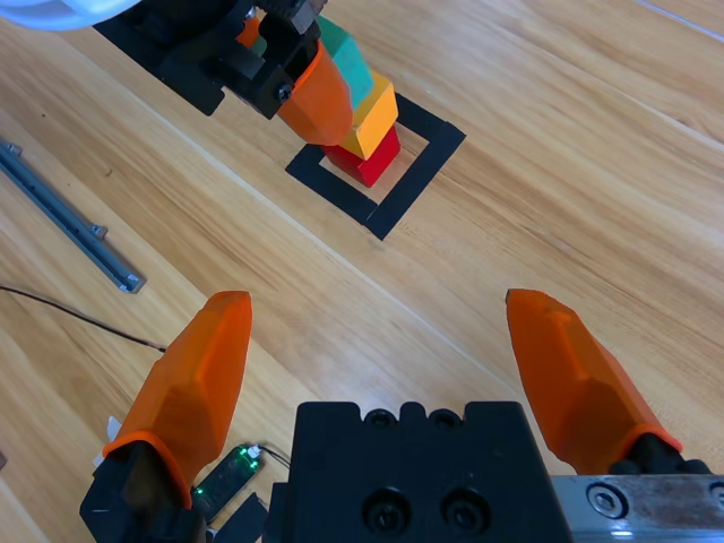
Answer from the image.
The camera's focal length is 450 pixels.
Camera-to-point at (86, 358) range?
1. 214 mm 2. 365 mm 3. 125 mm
2
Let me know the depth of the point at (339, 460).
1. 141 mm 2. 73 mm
2
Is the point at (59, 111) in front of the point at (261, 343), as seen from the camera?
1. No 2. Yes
1
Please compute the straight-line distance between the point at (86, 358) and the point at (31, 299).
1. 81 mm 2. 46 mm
1
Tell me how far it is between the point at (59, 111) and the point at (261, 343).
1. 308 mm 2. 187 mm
1
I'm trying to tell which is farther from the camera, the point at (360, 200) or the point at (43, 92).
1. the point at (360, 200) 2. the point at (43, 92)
2
